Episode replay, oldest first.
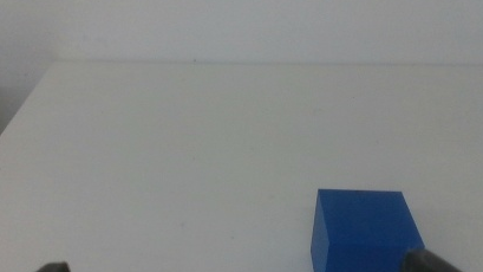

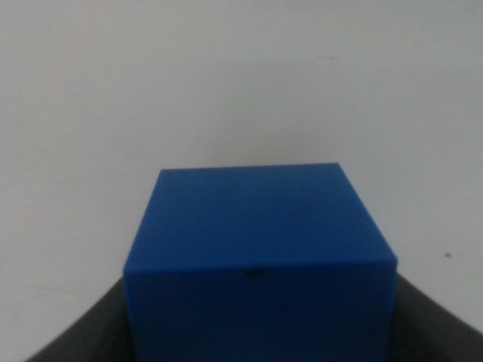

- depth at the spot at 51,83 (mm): 274
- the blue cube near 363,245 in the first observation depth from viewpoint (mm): 282
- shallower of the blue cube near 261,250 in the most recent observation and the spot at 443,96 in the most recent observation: blue cube near 261,250 in the most recent observation
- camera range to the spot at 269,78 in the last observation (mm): 286
